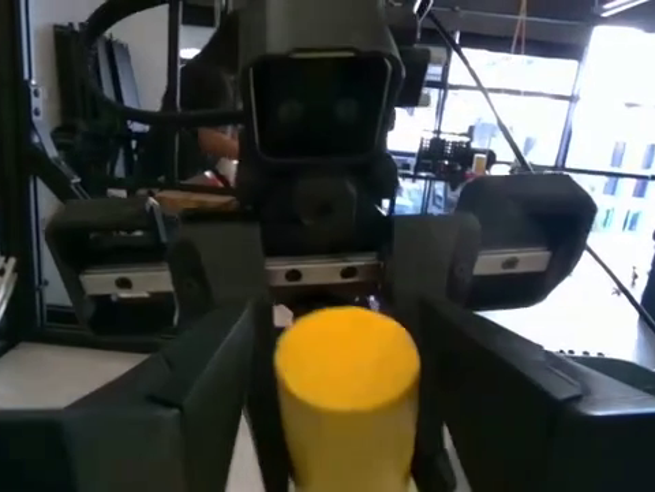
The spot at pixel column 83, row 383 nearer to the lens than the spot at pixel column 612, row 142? yes
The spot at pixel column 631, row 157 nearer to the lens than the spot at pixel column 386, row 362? no
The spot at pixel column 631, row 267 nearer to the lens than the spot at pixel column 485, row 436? no
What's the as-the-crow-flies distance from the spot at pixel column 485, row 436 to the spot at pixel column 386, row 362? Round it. about 2 cm
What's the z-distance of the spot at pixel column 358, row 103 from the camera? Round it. about 15 cm
